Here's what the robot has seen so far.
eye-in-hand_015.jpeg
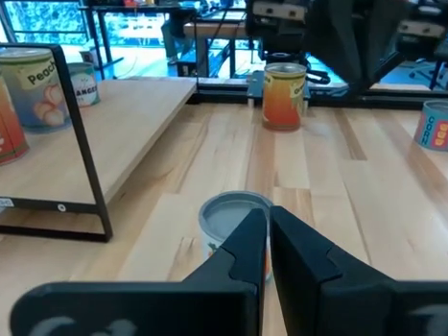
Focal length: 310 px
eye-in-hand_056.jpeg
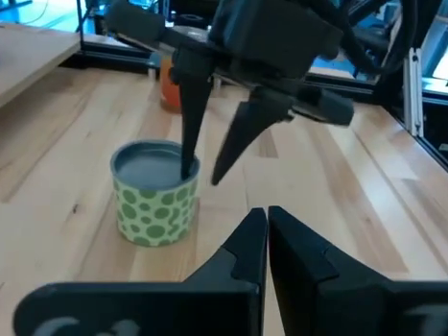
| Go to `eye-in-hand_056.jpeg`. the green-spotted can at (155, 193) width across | 59mm |
